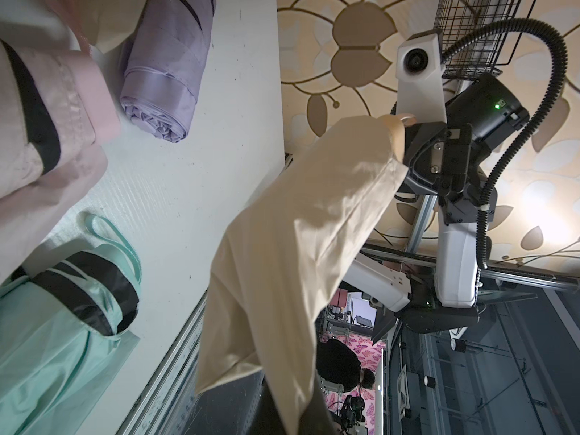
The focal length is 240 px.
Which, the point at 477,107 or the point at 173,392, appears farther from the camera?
the point at 173,392

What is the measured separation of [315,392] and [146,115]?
223 millimetres

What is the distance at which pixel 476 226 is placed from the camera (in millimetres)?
334

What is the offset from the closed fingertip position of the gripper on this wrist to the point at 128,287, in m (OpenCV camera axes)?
(-0.130, 0.002, 0.100)

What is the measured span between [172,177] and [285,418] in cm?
26.9

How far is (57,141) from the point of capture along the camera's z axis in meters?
0.14

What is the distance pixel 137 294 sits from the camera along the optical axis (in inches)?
8.13

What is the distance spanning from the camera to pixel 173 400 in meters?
0.33

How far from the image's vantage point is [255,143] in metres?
0.47

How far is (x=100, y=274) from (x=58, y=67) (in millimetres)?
123

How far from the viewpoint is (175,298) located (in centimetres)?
31.4

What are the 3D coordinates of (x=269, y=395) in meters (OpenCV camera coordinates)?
(-0.006, 0.045, 0.066)

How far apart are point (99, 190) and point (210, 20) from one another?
0.19m

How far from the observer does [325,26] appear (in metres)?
0.54

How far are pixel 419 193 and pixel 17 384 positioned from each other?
32.4 centimetres

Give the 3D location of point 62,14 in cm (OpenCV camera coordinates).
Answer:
(-14.2, -11.9, 15.3)

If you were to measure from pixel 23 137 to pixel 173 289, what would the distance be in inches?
8.79

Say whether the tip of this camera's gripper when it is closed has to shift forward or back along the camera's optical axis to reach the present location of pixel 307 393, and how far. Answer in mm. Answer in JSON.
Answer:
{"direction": "back", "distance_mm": 29}

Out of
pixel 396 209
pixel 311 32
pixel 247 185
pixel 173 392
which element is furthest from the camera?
pixel 396 209

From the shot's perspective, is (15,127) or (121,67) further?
(121,67)

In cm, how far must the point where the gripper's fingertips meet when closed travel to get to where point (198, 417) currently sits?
42.2

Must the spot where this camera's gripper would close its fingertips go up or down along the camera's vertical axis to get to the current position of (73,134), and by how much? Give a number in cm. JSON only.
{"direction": "up", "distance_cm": 9.8}

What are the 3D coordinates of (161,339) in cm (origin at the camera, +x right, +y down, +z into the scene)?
(-15.7, 13.9, 29.8)

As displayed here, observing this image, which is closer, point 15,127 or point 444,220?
point 15,127

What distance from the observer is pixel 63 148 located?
0.14 m

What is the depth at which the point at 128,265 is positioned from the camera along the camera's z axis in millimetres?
203

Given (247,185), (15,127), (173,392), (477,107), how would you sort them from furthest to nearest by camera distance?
(247,185) → (173,392) → (477,107) → (15,127)
